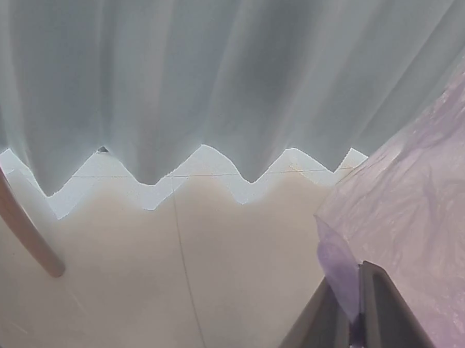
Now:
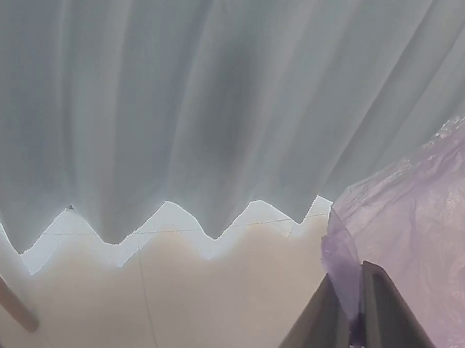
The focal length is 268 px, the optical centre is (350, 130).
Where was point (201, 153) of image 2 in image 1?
[246, 92]
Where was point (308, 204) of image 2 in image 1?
[342, 155]
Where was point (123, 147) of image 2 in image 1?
[167, 82]
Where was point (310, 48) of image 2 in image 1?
out of view
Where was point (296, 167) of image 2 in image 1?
[335, 115]
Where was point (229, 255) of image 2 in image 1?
[263, 201]
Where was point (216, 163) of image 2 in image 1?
[261, 103]
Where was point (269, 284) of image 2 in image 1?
[302, 231]
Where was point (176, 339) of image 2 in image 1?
[209, 282]
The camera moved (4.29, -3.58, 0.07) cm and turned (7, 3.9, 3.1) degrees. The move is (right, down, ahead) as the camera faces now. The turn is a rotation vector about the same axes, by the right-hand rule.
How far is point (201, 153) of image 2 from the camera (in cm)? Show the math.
Same point in image 1: (246, 92)
Lens distortion: too large to triangulate
Depth: about 37.3 cm
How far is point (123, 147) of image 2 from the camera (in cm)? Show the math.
Same point in image 1: (167, 82)
Lens distortion: too large to triangulate
Depth: about 28.9 cm
